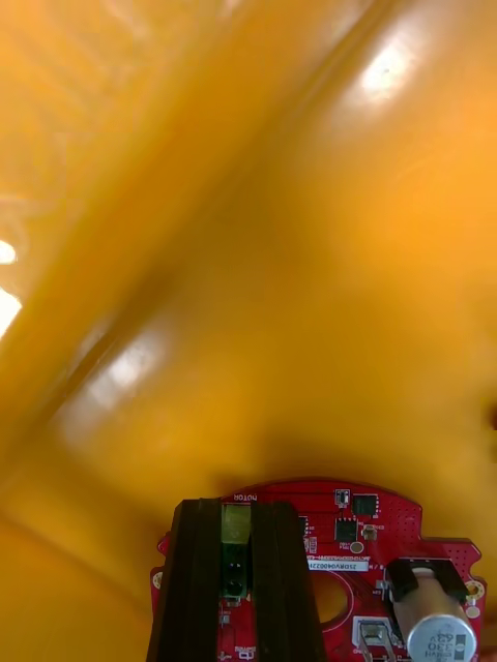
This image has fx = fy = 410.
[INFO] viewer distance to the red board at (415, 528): 11.7cm
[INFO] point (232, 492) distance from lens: 12.7cm
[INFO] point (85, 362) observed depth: 12.0cm
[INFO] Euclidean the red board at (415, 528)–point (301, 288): 7.9cm
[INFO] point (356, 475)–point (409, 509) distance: 1.8cm
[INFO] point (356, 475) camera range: 12.0cm
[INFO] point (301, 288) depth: 10.4cm
